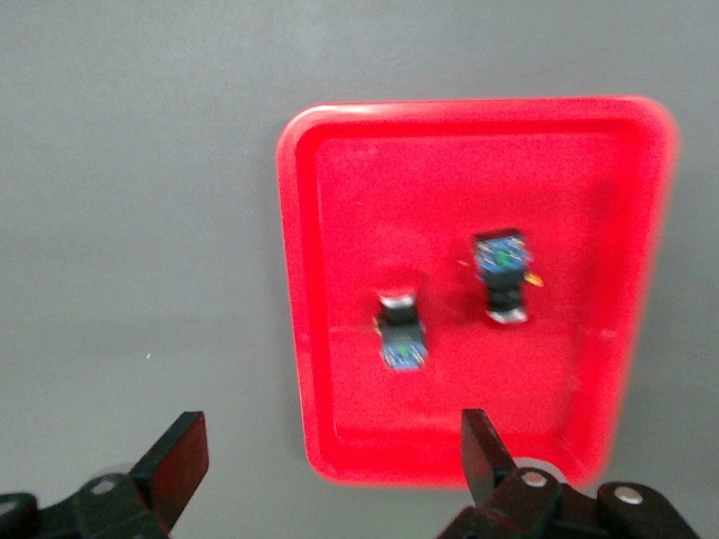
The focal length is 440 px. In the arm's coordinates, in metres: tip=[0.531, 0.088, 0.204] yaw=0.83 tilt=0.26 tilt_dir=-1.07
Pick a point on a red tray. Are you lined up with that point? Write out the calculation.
Red tray: at (294, 280)
Where the gripper would land: (370, 270)
Error right in the picture: about -0.057 m
Error up in the picture: about 0.000 m
Picture right, in the arm's axes = (cos(yaw), sin(yaw)) = (cos(0.83), sin(0.83)) = (0.675, 0.738)
Picture up, in the arm's axes = (-sin(yaw), cos(yaw)) = (-0.738, 0.675)
Move = error right * picture right + error up * picture up = -0.057 * (0.675, 0.738) + 0.000 * (-0.738, 0.675) = (-0.038, -0.042) m
New position = tip + move = (0.531, 0.088) + (-0.038, -0.042) = (0.493, 0.046) m
Length of the move = sqrt((-0.038)^2 + (-0.042)^2) = 0.057 m
Lined up (within 0.02 m)? 0.057 >= 0.02, so no
